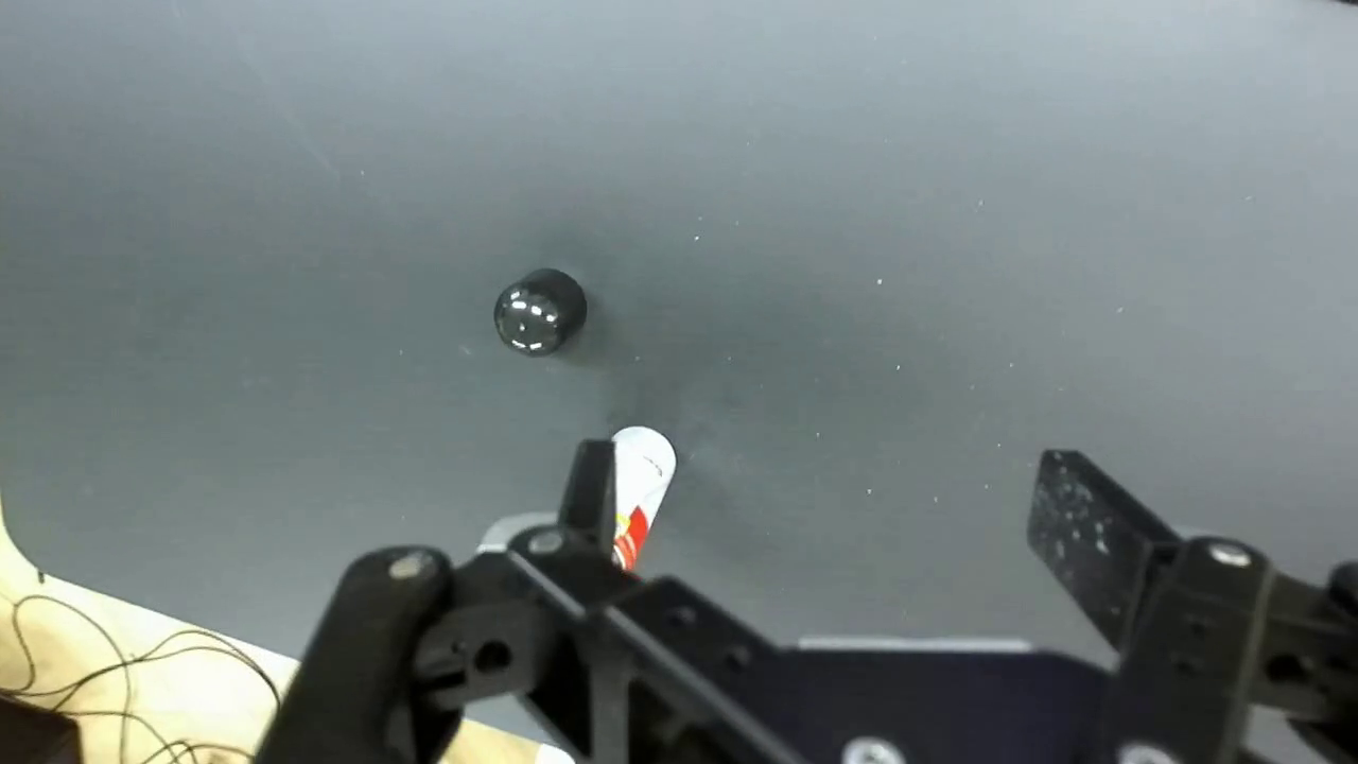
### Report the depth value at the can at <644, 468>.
Around 0.524 meters

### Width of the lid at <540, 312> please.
Around 0.064 meters

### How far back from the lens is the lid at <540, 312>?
Around 0.504 meters

